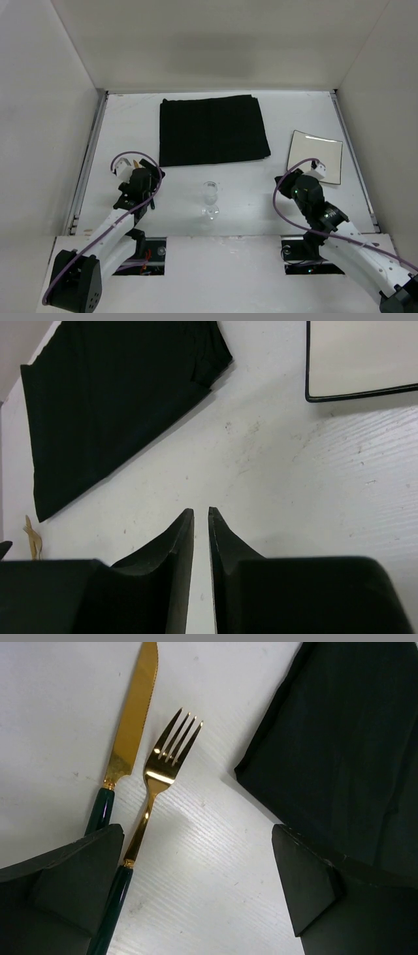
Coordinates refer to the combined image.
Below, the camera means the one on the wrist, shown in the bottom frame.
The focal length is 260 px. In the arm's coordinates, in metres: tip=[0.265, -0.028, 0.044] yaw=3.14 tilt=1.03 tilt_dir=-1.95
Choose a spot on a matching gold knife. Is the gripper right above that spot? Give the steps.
Matching gold knife: at (134, 713)
Where the gripper would land: (173, 826)
Error right in the image ≈ -0.030 m
Error up in the image ≈ 0.076 m
Image right, in the arm's axes = (cos(yaw), sin(yaw)) = (cos(3.14), sin(3.14)) = (-1.000, 0.002)
Image up, in the arm's axes = (-sin(yaw), cos(yaw)) = (-0.002, -1.000)
Move = error right × image right + error up × image up = -0.030 × (-1.000, 0.002) + 0.076 × (-0.002, -1.000) = (0.030, -0.076) m
New position = tip + move = (0.265, -0.028) + (0.030, -0.076) = (0.295, -0.104) m
Length of the move = √(0.030² + (-0.076)²) = 0.082 m
Lined up (within 0.02 m)? 0.082 ≥ 0.02, so no
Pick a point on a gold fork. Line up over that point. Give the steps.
Gold fork: at (166, 759)
Where the gripper would land: (173, 826)
Error right in the image ≈ -0.008 m
Error up in the image ≈ 0.047 m
Image right, in the arm's axes = (cos(yaw), sin(yaw)) = (cos(3.14), sin(3.14)) = (-1.000, 0.002)
Image up, in the arm's axes = (-sin(yaw), cos(yaw)) = (-0.002, -1.000)
Move = error right × image right + error up × image up = -0.008 × (-1.000, 0.002) + 0.047 × (-0.002, -1.000) = (0.008, -0.047) m
New position = tip + move = (0.265, -0.028) + (0.008, -0.047) = (0.273, -0.075) m
Length of the move = √(0.008² + (-0.047)²) = 0.048 m
Lined up before the move (within 0.02 m)? 0.048 ≥ 0.02, so no
